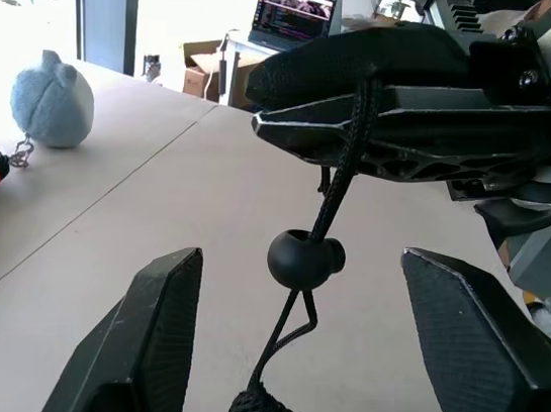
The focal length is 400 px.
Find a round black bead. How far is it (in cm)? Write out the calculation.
Pixel: (303, 260)
Endpoints: (297, 290), (311, 238)
Size in the image = sqrt((311 - 297)^2 + (290 - 238)^2) = 54 px
Physical size ≈ 1.4 cm
Distance from the camera = focal length * physical size / size in the image = 400 * 1.4 / 54 = 10.4 cm
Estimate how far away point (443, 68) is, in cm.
9.7
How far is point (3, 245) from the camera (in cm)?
27.8
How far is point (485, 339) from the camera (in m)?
0.066
